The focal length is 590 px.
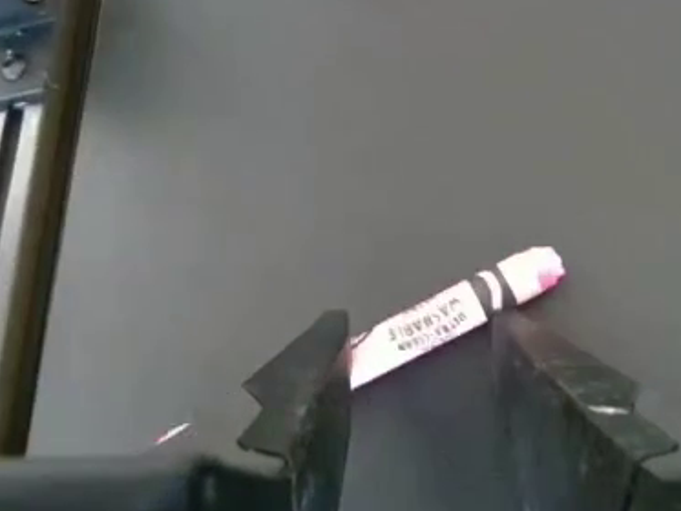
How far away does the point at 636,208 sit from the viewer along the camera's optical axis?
113mm

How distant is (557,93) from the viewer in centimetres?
12.6

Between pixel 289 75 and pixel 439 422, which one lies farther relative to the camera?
pixel 289 75

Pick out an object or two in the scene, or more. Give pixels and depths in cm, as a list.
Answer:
- pink-red crayon [450, 323]: 11.3 cm

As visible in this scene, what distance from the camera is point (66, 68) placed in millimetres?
169

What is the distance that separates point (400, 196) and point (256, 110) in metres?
0.05

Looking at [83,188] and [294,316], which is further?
[83,188]

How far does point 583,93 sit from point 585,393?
77 millimetres

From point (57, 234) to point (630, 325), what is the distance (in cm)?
13.8

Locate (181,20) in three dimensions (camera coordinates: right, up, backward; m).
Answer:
(-0.045, 0.067, -0.170)

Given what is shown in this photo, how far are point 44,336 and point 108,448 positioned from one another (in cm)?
3.4

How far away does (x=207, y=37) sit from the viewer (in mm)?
165

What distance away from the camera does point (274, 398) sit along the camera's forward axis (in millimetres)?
72

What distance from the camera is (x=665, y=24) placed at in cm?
12.3

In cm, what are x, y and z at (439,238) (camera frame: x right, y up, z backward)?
(2.1, 0.4, -12.5)

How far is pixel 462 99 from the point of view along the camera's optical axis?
0.13m

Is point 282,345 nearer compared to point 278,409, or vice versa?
point 278,409

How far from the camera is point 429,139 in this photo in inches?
5.22
